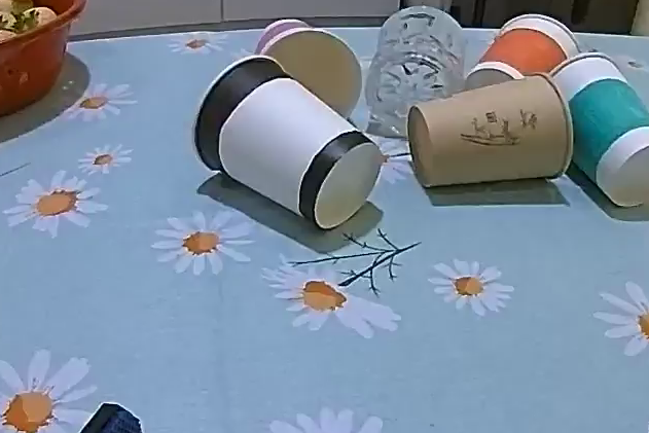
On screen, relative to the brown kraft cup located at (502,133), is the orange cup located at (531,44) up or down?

up

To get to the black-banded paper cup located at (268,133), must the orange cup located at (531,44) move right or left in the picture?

left

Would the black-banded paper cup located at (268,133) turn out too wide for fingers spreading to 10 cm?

no

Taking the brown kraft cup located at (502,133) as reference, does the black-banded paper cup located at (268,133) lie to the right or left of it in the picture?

left

